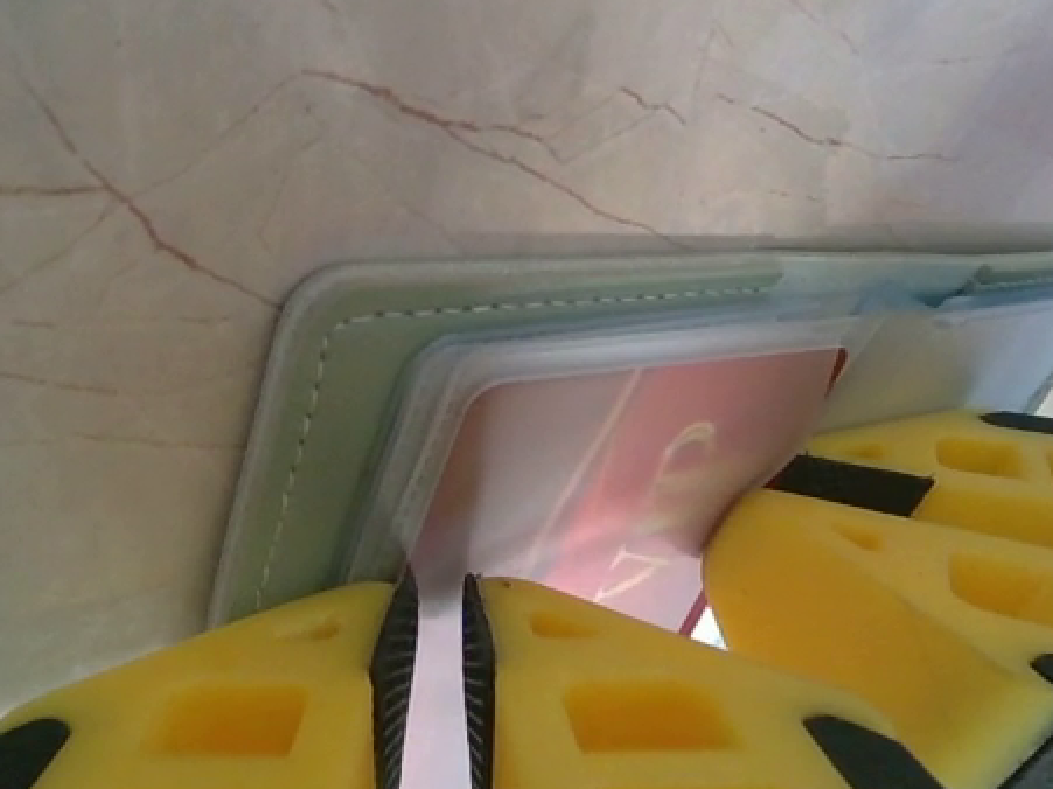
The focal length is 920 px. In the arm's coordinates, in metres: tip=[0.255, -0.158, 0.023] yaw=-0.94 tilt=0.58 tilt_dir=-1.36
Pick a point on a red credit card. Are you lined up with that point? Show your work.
Red credit card: at (626, 461)
Going straight down, the gripper lands at: (422, 606)
Error right in the picture ≈ 0.025 m
Error up in the picture ≈ 0.009 m
Picture right, in the arm's axes = (cos(yaw), sin(yaw)) = (cos(-0.94), sin(-0.94)) = (0.590, -0.808)
Picture up, in the arm's axes = (-sin(yaw), cos(yaw)) = (0.808, 0.590)
Move = error right × picture right + error up × picture up = 0.025 × (0.590, -0.808) + 0.009 × (0.808, 0.590) = (0.022, -0.015) m
New position = tip + move = (0.255, -0.158) + (0.022, -0.015) = (0.277, -0.173) m
Distance to move = √(0.022² + (-0.015)²) = 0.027 m
Lined up (within 0.02 m)? 0.027 ≥ 0.02, so no
